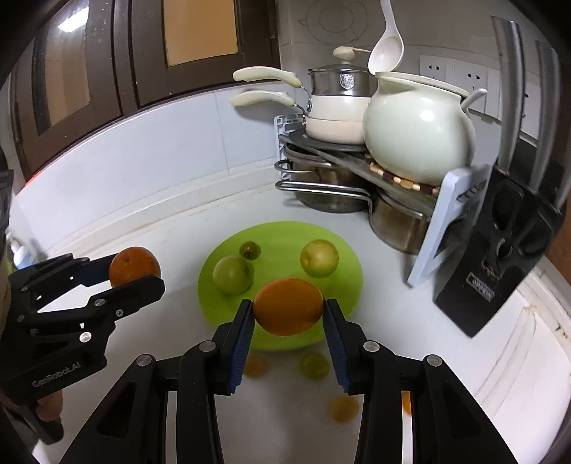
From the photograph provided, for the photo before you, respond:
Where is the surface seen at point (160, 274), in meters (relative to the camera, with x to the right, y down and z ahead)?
(-0.092, 0.021, 0.138)

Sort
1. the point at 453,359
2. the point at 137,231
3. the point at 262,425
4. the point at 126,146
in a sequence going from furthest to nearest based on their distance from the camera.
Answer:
the point at 137,231 → the point at 126,146 → the point at 453,359 → the point at 262,425

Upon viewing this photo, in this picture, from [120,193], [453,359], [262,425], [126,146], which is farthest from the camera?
[120,193]

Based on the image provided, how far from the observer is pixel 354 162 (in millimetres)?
292

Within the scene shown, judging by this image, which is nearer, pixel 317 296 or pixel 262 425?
pixel 317 296

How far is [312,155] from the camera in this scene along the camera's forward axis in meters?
0.355

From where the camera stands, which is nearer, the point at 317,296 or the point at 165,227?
the point at 317,296

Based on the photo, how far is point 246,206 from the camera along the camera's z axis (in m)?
0.462

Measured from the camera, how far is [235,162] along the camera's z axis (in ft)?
1.572

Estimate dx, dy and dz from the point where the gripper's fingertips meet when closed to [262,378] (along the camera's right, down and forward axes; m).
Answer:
(-0.029, 0.103, 0.072)

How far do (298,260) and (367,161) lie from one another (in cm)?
17.7

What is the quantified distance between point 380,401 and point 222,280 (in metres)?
0.237

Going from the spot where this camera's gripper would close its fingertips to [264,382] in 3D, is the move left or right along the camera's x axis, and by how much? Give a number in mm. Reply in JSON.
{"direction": "left", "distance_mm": 27}

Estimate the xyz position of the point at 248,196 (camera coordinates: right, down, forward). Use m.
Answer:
(-0.092, -0.112, 0.495)

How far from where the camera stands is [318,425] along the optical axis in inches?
6.21

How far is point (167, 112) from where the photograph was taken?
0.340 m

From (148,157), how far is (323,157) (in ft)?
1.184

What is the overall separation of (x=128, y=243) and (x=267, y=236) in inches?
12.77

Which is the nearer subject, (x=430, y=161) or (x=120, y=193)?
(x=430, y=161)

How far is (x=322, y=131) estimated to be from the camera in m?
0.340

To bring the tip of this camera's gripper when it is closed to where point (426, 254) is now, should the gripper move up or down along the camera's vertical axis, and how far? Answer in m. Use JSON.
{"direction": "up", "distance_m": 0.026}

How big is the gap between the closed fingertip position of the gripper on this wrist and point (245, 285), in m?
0.150

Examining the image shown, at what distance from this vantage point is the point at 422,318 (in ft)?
0.771

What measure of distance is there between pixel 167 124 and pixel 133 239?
26.2cm

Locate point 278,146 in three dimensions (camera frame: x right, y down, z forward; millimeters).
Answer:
(-22, -223, 463)

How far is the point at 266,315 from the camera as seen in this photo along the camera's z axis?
0.359 ft

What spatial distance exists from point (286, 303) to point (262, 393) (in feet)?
0.487
